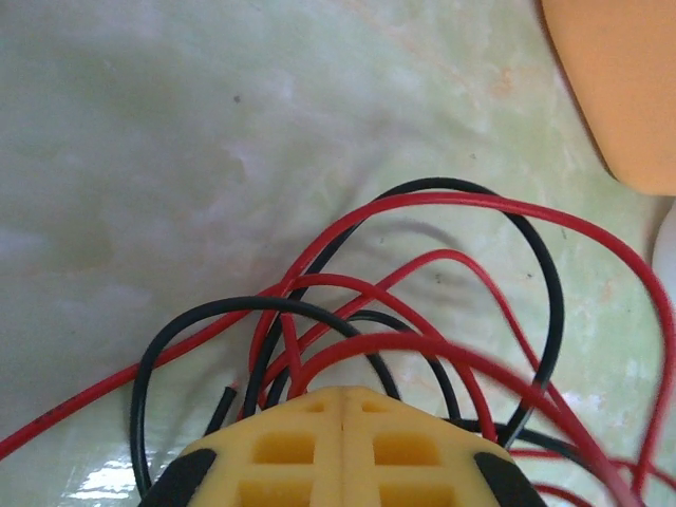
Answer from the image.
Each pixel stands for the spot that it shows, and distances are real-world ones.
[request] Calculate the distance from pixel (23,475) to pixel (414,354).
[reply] 11.2 centimetres.
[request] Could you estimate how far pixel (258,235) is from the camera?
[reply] 11.5 centimetres.
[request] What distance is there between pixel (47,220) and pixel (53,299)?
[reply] 1.8 centimetres.
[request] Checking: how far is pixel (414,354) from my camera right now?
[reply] 14.7 centimetres.
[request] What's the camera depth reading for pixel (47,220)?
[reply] 9.0 centimetres.
